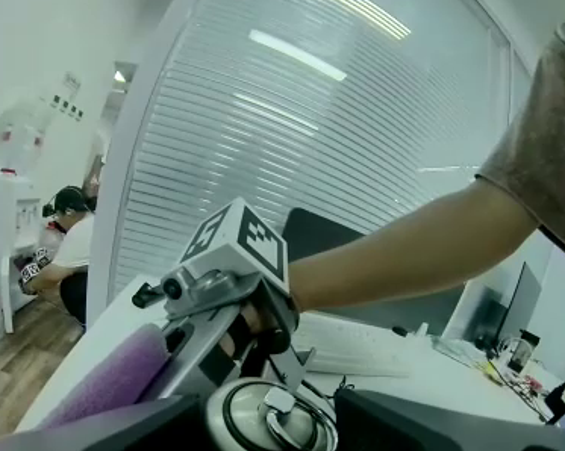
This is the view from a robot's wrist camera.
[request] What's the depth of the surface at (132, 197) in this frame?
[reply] 48.4 cm
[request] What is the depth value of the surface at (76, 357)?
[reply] 17.4 cm
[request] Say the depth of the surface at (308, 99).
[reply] 59.1 cm
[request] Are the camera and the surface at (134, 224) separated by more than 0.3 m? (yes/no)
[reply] Yes
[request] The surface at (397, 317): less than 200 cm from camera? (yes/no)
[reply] Yes
